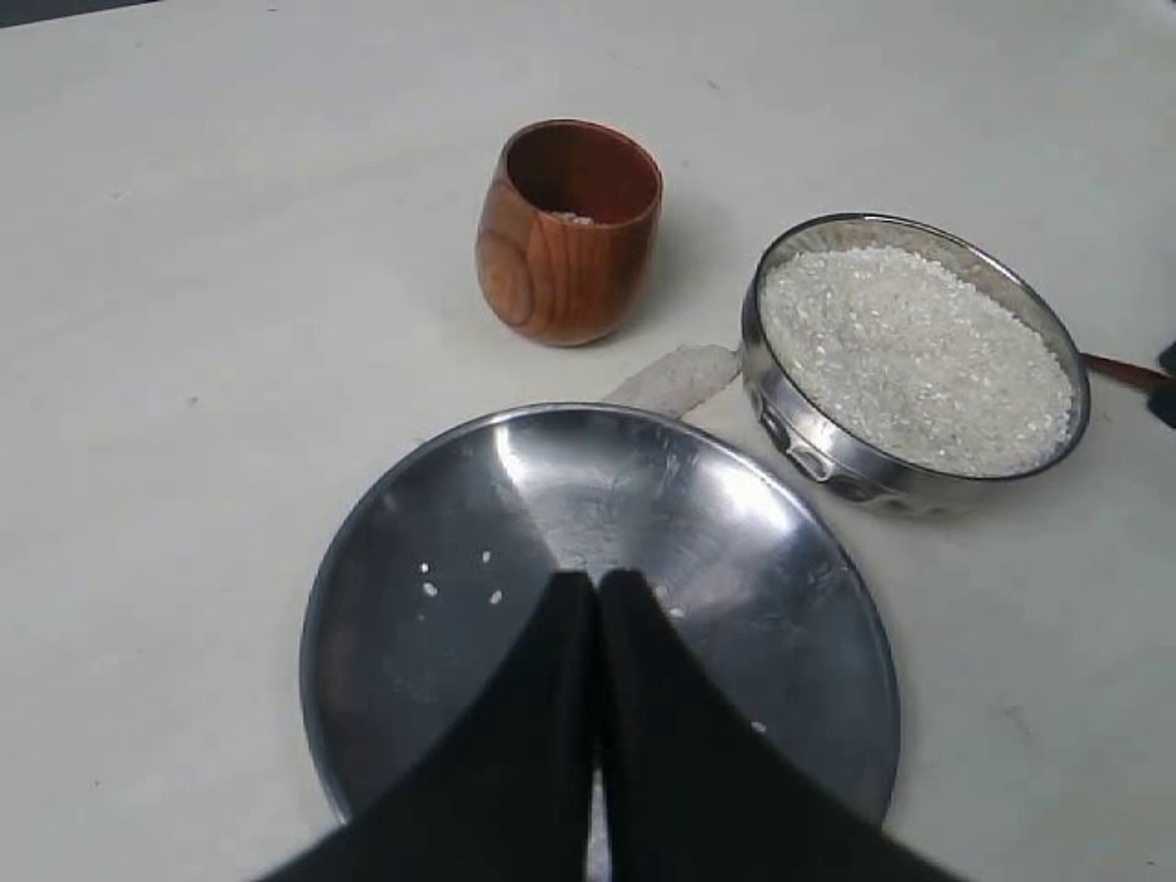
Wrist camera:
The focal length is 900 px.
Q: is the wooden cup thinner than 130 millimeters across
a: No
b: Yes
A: b: Yes
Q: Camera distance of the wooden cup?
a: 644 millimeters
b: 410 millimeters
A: b: 410 millimeters
